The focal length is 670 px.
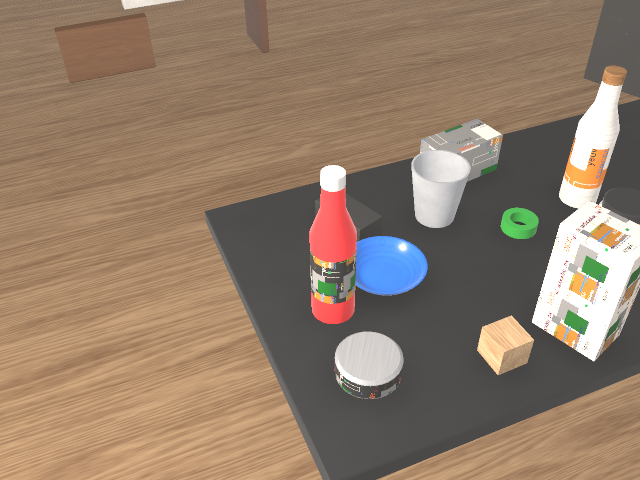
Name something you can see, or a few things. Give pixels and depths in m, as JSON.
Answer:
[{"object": "block", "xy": [505, 345], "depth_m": 0.819}, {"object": "can", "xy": [368, 365], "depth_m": 0.811}]

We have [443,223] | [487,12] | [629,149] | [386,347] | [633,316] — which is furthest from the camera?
[487,12]

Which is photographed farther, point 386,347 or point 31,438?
point 31,438

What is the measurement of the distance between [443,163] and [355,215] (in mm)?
169

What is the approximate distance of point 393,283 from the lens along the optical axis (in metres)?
0.961

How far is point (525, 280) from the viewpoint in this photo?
968 millimetres

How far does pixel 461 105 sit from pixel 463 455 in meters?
1.531

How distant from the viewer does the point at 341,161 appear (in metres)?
2.316

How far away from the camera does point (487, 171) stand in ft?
3.825

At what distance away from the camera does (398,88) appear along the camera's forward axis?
2704 millimetres

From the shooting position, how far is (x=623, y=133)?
1261mm

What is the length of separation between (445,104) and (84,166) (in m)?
1.367

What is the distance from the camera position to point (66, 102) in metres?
2.654

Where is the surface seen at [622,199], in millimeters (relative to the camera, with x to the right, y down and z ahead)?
(416, -56, 917)

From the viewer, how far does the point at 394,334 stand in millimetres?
894

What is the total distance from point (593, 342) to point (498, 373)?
0.414ft

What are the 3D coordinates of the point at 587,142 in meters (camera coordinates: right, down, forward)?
(0.408, -0.149, 1.017)

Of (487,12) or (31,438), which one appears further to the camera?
(487,12)
